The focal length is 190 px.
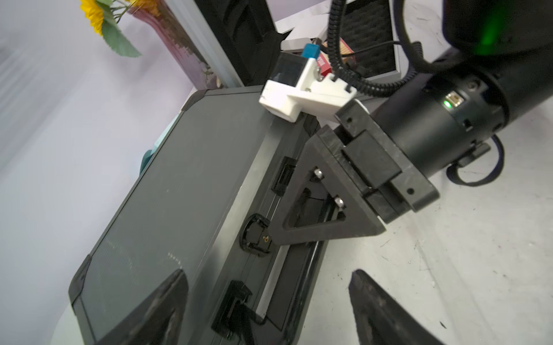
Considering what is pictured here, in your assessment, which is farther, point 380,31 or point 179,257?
point 380,31

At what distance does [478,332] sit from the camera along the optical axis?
13.8cm

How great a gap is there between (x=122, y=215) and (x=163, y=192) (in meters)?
0.080

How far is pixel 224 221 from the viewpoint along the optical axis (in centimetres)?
17.9

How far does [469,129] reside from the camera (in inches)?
4.20

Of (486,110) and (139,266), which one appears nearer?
(486,110)

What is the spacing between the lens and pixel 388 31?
0.302 m

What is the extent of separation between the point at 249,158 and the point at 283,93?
0.070 m

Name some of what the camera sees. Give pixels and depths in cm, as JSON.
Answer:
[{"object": "black latch", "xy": [234, 305], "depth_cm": 17.6}]

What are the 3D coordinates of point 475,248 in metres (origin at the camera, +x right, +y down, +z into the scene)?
(0.166, 0.060, 0.158)

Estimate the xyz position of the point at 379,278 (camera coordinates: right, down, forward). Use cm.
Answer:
(9.9, 9.5, 18.0)

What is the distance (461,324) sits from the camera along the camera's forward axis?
14.4 cm

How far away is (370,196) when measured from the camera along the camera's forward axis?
4.63 inches

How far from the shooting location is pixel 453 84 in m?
0.108

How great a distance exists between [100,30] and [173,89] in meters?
0.219

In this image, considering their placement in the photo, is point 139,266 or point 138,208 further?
point 138,208

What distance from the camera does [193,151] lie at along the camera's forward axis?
0.259m

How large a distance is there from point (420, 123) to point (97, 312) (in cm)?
33.0
